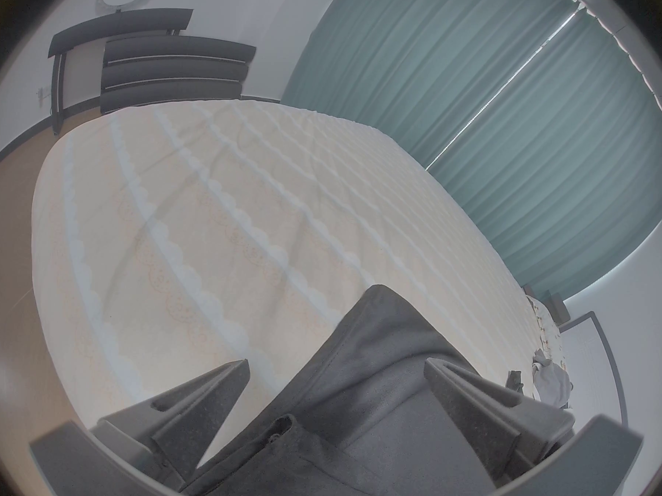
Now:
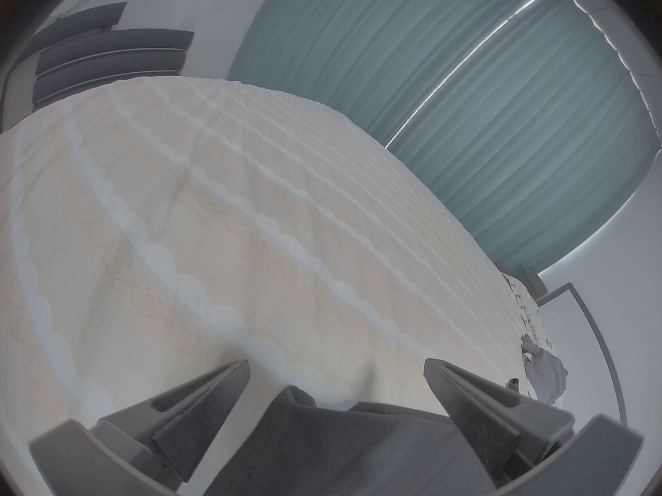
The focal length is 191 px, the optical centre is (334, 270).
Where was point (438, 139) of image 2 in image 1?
[475, 164]
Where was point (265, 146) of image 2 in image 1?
[348, 172]
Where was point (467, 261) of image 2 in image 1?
[487, 273]
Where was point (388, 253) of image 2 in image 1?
[423, 249]
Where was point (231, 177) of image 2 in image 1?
[338, 191]
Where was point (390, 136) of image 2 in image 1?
[431, 159]
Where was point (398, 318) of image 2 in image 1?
[426, 285]
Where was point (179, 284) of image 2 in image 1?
[330, 238]
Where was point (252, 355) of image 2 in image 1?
[361, 274]
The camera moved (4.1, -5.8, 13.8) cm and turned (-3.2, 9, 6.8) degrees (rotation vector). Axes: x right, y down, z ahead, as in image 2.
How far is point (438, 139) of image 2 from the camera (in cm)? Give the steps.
Same point in image 1: (475, 164)
Lens distortion: too large to triangulate
Depth ≈ 102.5 cm
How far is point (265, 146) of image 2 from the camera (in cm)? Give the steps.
Same point in image 1: (348, 172)
Lens distortion: too large to triangulate
Depth ≈ 22.9 cm
